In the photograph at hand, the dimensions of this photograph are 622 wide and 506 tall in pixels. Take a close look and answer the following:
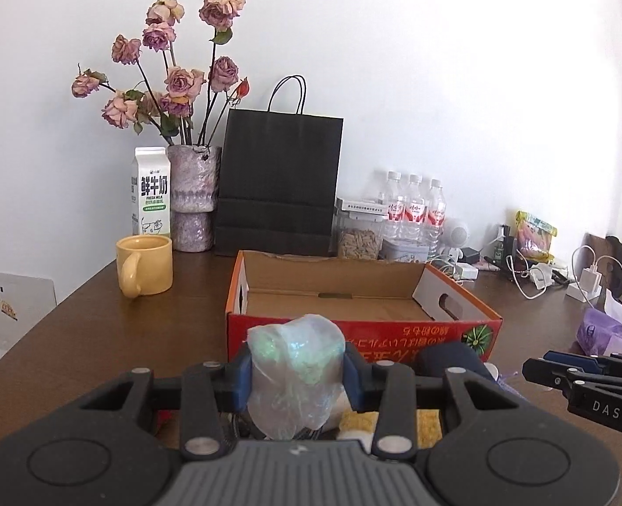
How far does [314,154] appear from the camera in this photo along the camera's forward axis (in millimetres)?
687

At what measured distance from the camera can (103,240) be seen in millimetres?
779

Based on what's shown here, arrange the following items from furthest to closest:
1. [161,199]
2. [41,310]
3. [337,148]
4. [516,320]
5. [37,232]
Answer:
[41,310] → [37,232] → [337,148] → [161,199] → [516,320]

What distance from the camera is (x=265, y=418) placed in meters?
0.129

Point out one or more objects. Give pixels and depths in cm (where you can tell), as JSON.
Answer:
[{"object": "yellow mug", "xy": [143, 266], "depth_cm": 45.4}, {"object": "open red cardboard box", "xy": [363, 336], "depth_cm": 32.4}, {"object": "clear plastic bag", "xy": [295, 372]}]

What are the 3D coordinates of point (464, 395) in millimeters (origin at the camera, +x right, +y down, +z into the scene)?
(43, 39, 77)

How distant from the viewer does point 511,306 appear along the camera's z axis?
1.974 ft

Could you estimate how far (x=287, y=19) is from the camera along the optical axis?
0.688m

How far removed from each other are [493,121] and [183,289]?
0.936 m

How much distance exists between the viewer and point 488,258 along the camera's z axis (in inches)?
35.75

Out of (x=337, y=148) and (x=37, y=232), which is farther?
(x=37, y=232)

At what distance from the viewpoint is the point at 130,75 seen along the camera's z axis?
2.211ft

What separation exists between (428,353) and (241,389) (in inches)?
10.85

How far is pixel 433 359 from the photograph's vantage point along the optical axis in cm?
31.0

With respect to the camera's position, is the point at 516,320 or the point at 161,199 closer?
the point at 516,320

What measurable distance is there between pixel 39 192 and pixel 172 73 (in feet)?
1.946

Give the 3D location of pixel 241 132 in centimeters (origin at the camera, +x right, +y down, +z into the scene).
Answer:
(-14.8, -26.2, 66.5)

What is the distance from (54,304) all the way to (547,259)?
163.3cm
